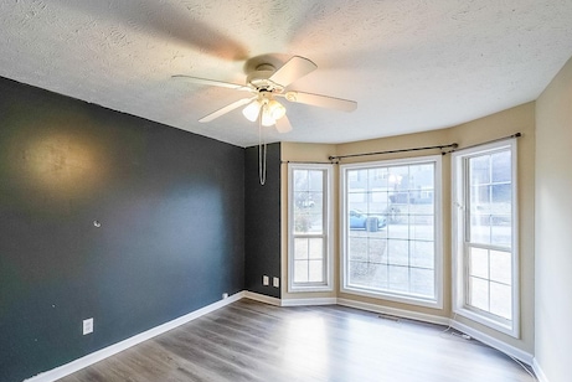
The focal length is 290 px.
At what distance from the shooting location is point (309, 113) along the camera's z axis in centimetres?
283

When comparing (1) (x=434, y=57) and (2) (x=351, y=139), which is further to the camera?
(2) (x=351, y=139)

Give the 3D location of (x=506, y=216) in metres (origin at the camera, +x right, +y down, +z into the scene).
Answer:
(2.08, 0.25, 2.87)

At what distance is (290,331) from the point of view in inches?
121

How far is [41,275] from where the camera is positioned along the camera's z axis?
206 cm

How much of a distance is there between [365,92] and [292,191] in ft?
6.45

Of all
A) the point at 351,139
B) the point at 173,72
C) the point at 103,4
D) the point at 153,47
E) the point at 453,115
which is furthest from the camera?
the point at 351,139

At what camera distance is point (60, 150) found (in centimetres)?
224

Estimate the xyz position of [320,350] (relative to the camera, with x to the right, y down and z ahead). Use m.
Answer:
(0.32, 1.52, 2.67)

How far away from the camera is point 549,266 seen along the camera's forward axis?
7.32ft

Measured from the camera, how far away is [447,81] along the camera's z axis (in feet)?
7.22

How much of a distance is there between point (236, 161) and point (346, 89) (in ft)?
7.54

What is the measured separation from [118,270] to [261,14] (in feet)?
8.19

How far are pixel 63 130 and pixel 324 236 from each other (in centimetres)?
318

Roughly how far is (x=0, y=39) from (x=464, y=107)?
3422mm

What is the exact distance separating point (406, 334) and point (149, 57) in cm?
343

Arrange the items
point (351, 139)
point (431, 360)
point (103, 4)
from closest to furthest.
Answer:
point (103, 4) < point (431, 360) < point (351, 139)

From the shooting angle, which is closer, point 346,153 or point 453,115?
point 453,115

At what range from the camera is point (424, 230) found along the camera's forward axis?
3.58 metres

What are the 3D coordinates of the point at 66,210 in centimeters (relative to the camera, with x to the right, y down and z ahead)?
(-183, 16, 224)

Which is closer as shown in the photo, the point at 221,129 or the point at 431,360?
the point at 431,360

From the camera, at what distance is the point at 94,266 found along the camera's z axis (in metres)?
2.41

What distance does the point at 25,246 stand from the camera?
6.51 feet
